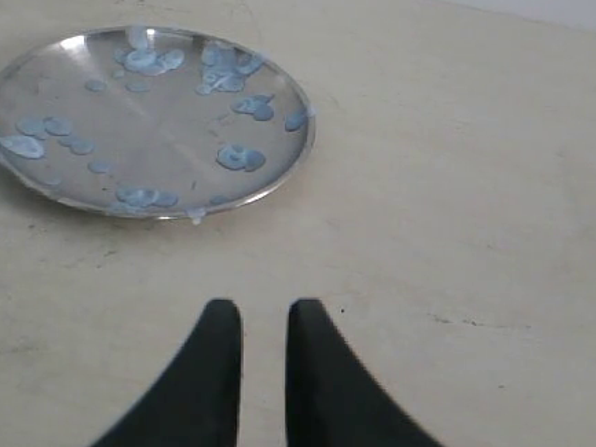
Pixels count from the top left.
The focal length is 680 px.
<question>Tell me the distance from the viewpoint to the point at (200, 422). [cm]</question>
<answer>around 8.0 cm</answer>
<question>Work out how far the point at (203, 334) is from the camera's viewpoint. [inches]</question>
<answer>around 4.0 in</answer>
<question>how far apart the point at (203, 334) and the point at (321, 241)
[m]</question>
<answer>around 0.277 m</answer>
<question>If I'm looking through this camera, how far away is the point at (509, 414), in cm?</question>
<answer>around 31.4 cm</answer>
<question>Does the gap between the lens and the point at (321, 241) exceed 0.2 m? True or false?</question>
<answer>true</answer>
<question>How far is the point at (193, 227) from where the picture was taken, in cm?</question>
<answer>around 37.1 cm</answer>
